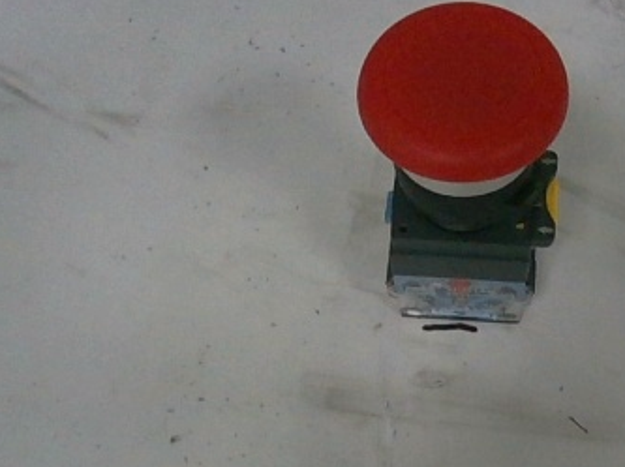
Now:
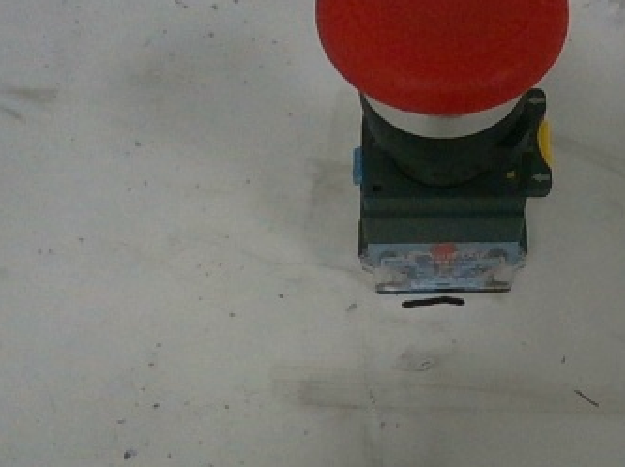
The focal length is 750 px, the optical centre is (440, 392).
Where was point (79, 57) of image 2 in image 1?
[162, 87]
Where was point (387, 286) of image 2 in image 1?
[410, 310]
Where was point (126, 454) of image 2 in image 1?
[172, 439]
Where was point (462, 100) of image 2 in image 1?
[471, 170]
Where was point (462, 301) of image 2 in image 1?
[475, 328]
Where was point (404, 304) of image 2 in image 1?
[424, 327]
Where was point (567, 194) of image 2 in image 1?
[579, 238]
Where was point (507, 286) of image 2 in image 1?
[517, 318]
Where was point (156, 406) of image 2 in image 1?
[202, 399]
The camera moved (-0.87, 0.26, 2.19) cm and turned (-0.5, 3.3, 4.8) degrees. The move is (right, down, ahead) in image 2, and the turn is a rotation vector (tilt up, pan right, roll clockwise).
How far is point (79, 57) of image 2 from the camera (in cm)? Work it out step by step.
Same point in image 1: (162, 87)
Lens distortion: small
Corrected for the turn = (162, 87) rotated by (0.5, -3.3, -4.8) degrees = (85, 99)
Parallax in y = 99 − 57 = 42 px
Pixels from centre = 99 − 392 = -293 px
Depth = (focal length × move down − pixels from centre × move ahead) / parallax = (750 × 0.26 − (-293) × 2.19) / 42 = (195 − (-641.67)) / 42 = 836.67 / 42 = 19.9 cm
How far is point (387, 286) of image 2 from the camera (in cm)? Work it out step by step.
Same point in image 1: (410, 310)
Lens distortion: small
Corrected for the turn = (410, 310) rotated by (0.5, -3.3, -4.8) degrees = (360, 308)
Parallax in x = 360 − 387 = -27 px
Pixels from centre = 360 − 440 = -80 px
Depth = (focal length × move right − pixels from centre × move ahead) / parallax = (750 × (-0.87) − (-80) × 2.19) / (-27) = (-652.5 − (-175.2)) / (-27) = -477.3 / (-27) = 17.7 cm
